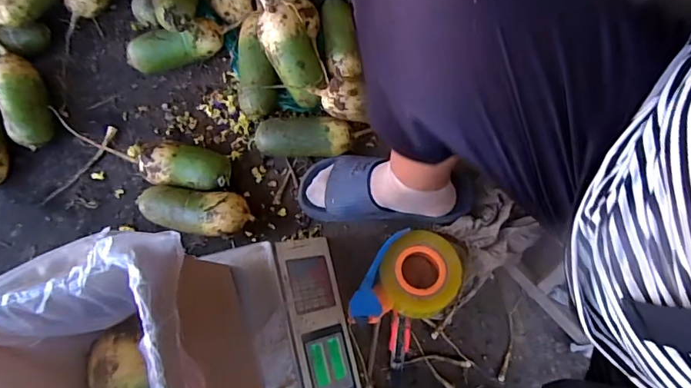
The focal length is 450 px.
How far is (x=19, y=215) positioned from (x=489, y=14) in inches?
30.08

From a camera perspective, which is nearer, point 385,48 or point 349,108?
point 385,48

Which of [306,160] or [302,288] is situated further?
[306,160]

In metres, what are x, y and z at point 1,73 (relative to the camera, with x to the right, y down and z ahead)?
(-0.519, -0.183, 0.719)

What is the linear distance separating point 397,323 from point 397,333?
0.015m

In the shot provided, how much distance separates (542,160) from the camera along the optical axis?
36.1cm

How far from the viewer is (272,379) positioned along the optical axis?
58.6 centimetres

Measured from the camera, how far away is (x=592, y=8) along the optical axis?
1.033 ft

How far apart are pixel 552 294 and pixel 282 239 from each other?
42.4cm

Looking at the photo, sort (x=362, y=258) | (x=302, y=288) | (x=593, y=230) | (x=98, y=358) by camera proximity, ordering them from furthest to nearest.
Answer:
(x=362, y=258) > (x=302, y=288) > (x=98, y=358) > (x=593, y=230)

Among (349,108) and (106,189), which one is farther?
(106,189)

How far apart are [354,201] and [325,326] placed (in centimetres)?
18.8

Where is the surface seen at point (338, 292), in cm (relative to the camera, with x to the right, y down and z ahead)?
(-0.9, 15.4, 70.6)

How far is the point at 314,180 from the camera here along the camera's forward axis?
0.726m

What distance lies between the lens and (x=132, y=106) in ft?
2.582

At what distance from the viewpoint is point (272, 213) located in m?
0.740

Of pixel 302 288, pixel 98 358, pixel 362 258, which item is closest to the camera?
pixel 98 358

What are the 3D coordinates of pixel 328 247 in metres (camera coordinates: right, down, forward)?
(-0.025, 0.085, 0.719)

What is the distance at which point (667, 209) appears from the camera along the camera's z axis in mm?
281

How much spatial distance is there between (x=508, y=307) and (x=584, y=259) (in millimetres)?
355

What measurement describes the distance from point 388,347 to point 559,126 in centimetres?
44.3

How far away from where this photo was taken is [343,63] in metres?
0.727

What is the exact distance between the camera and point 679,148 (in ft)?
0.875
